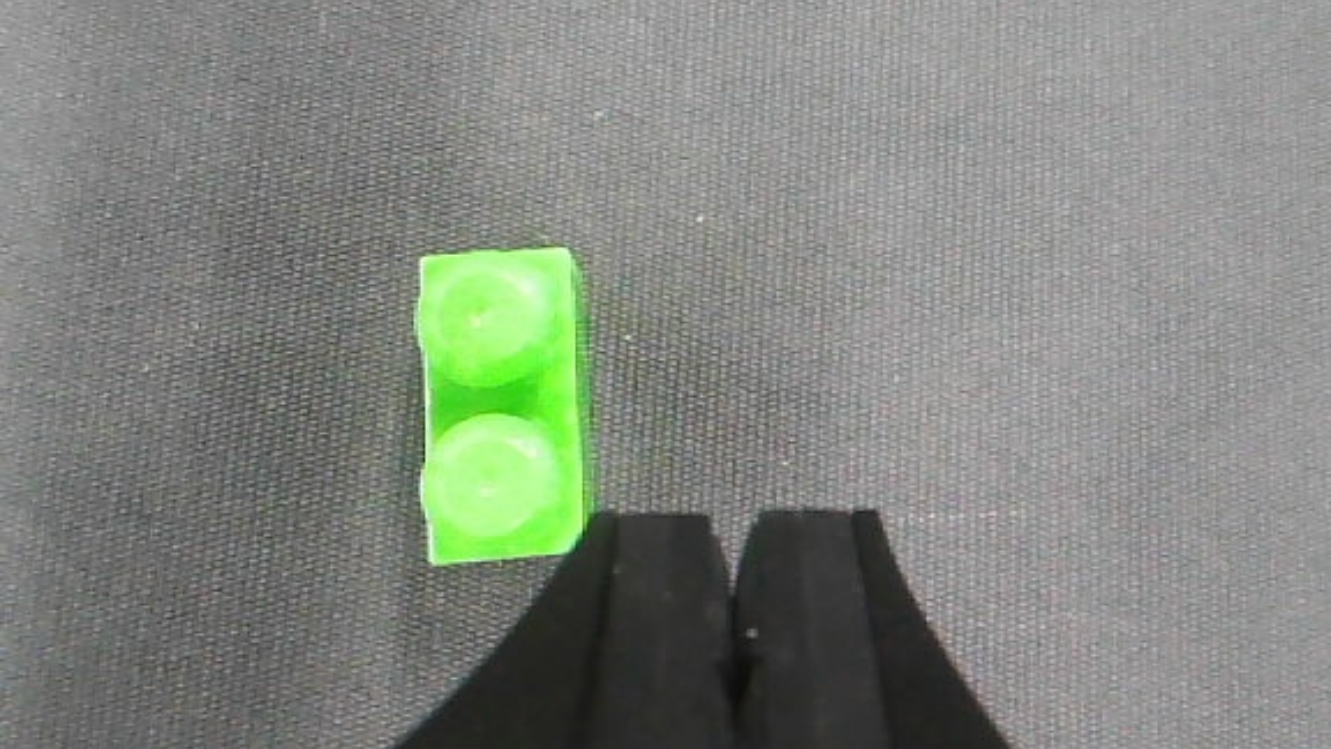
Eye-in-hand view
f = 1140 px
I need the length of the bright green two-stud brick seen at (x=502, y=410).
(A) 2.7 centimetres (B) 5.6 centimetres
(B)
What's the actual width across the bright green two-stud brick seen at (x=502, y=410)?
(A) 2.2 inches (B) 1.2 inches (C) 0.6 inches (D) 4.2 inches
(B)
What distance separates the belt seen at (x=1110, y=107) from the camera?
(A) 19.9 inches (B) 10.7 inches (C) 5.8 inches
(B)
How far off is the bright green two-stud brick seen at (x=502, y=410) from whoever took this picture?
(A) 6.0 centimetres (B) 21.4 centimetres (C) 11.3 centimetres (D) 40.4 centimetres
(B)
